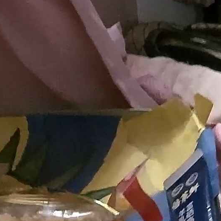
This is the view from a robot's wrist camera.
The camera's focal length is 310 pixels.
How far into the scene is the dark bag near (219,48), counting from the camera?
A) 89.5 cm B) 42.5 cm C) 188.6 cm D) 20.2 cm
B
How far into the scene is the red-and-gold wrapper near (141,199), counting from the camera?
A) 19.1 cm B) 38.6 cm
A
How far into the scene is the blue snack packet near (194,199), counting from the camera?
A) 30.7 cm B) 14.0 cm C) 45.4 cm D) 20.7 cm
D
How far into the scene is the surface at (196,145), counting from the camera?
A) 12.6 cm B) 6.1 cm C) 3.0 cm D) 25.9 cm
D
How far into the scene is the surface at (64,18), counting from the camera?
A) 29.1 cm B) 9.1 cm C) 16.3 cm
A
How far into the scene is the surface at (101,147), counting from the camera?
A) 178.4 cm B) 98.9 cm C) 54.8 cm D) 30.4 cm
D
